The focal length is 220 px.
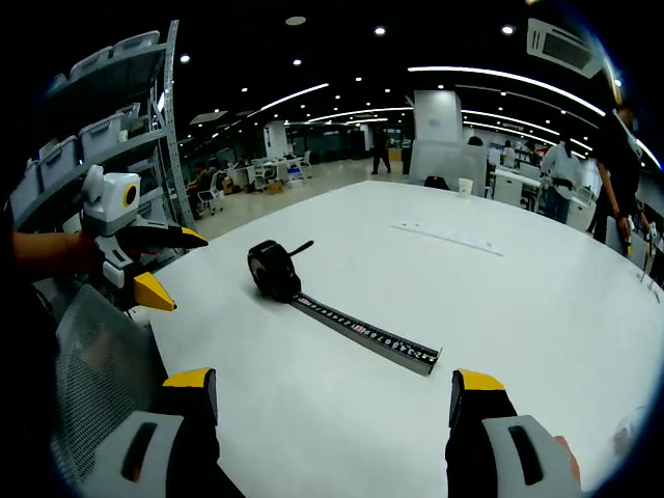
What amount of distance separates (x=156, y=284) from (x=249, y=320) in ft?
0.555

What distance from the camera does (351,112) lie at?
4.882m

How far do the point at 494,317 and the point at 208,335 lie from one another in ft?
1.398

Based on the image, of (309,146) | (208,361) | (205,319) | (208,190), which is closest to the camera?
(208,361)

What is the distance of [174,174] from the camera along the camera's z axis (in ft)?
2.490

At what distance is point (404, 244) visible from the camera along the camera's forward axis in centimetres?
46.6

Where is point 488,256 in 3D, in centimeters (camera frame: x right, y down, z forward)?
(33.5, -1.7, 39.6)

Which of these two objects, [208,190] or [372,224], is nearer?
[372,224]

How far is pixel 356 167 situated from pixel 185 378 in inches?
226.21

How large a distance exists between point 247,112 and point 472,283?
629.9 centimetres

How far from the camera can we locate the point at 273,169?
4.374 m

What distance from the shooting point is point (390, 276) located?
0.368 meters

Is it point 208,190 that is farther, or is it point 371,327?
point 208,190

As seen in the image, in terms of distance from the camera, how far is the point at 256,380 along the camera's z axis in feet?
0.708

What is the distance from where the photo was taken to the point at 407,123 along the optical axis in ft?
15.794

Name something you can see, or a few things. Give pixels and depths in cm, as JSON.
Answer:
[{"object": "tape measure", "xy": [272, 268], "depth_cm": 31.2}, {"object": "white power strip", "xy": [446, 237], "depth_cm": 48.4}]

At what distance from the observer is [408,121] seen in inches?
185.02

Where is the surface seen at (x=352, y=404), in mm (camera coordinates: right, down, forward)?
(18, 139, 187)
